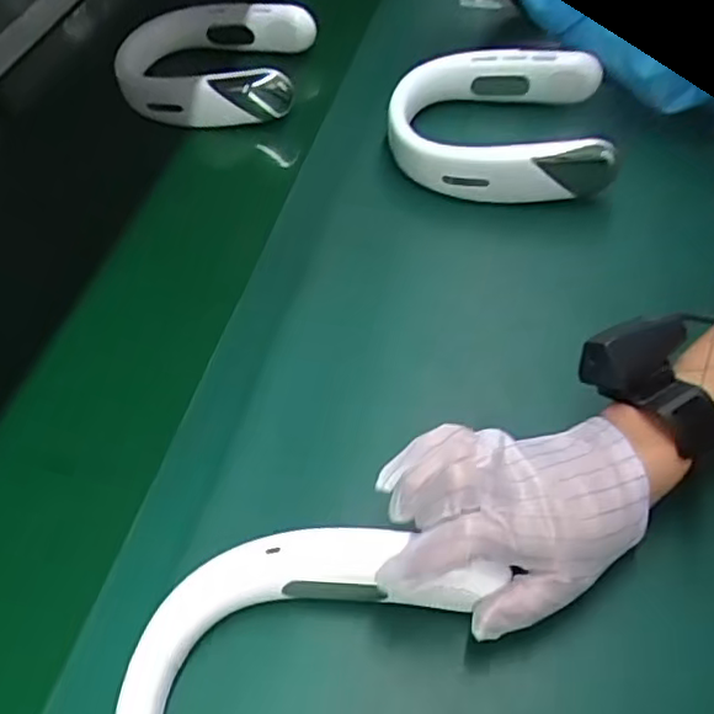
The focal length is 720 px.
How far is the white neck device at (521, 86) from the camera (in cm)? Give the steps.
Opposite edges: (389, 146), (614, 146)
Physical span ≈ 21.9 cm
Apparent span = 614 - 389 = 225 px
Distance = focal length · physical span / apparent span = 720 · 21.9 / 225 = 70.1 cm
